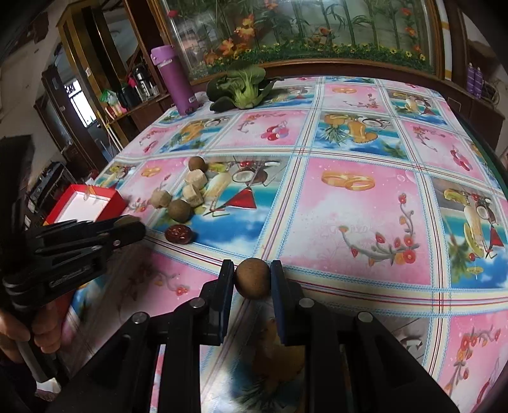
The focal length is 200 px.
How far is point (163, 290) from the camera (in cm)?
14.4
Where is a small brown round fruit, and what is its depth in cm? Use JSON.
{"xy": [253, 271], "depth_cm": 10.9}
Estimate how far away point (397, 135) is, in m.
0.200
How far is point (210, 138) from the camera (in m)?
0.300
